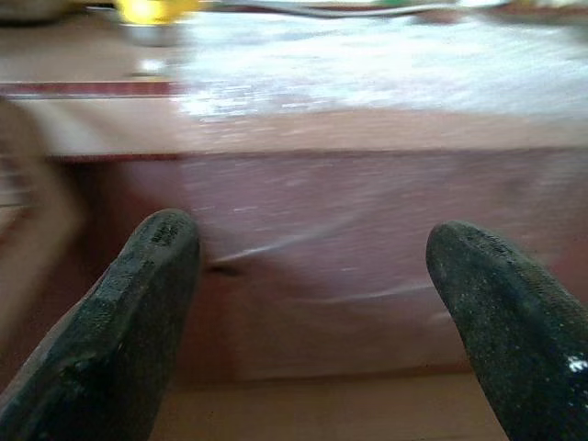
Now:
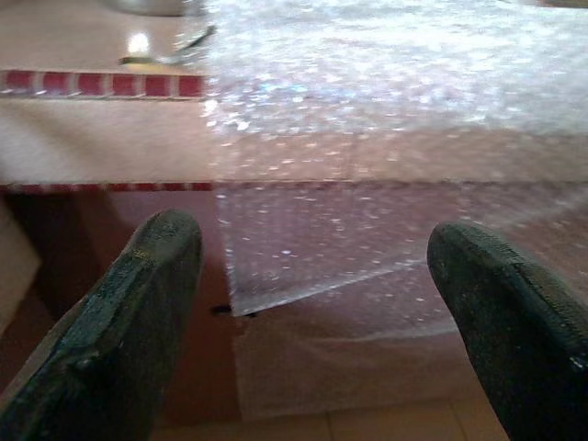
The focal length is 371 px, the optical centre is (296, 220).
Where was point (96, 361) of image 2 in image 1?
on the gripper
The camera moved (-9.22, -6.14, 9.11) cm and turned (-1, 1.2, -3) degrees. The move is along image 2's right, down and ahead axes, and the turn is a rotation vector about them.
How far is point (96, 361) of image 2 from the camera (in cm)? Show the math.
In image 1: it moves with the camera, so can't triangulate
Depth: about 5.4 cm
